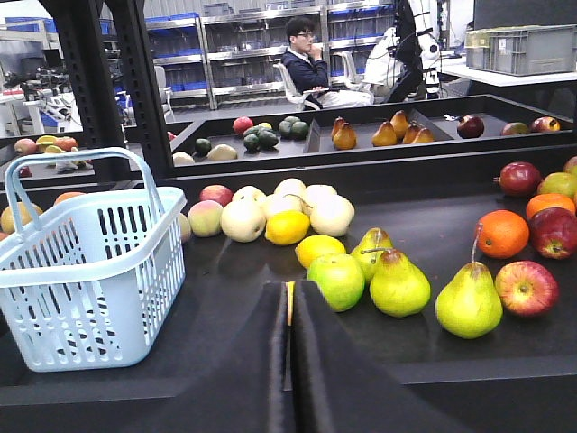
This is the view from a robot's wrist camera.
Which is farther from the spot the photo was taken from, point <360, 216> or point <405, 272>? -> Between point <360, 216> and point <405, 272>, the greater distance from the camera belongs to point <360, 216>.
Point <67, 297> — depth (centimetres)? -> Seen from the camera, point <67, 297> lies at a depth of 49.8 cm.
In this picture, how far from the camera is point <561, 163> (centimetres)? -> The z-distance from the camera to point <561, 163> is 103.7 cm.
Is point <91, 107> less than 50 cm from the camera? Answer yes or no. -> no
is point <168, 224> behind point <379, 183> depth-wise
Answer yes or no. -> no
